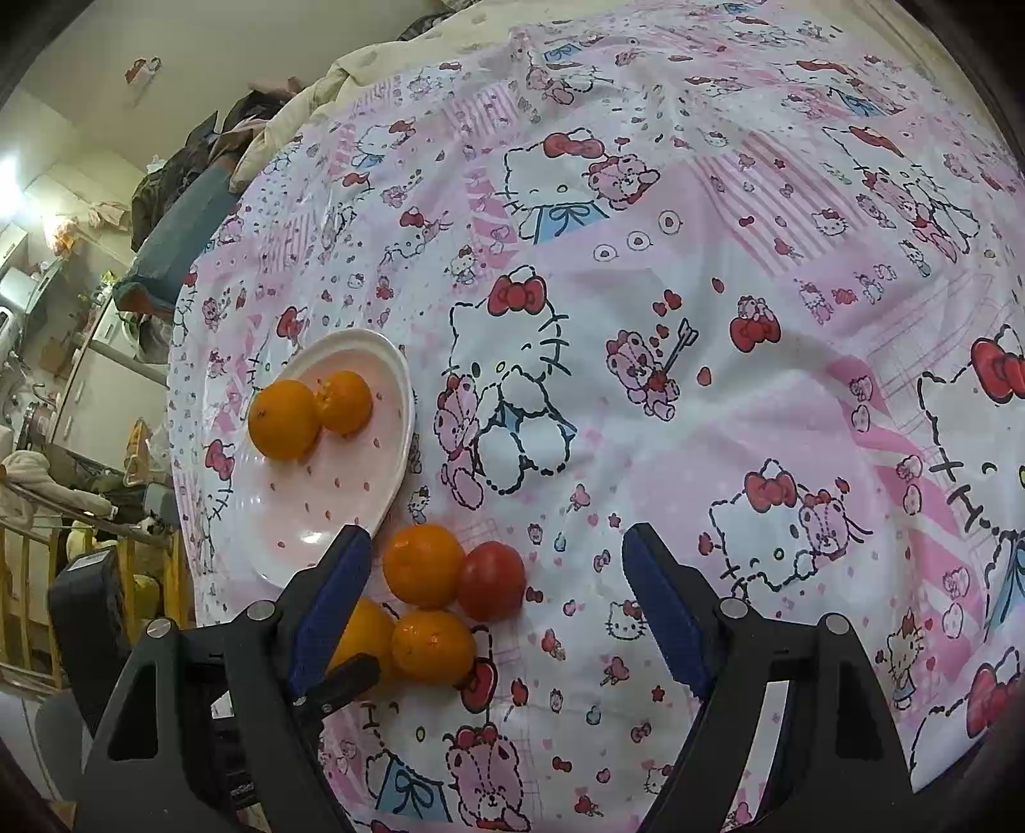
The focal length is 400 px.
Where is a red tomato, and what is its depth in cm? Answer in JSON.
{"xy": [492, 582], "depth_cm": 16.6}
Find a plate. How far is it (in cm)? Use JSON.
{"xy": [293, 507], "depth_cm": 27.7}
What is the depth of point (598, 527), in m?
0.169
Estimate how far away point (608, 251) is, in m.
0.207
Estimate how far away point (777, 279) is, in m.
0.153
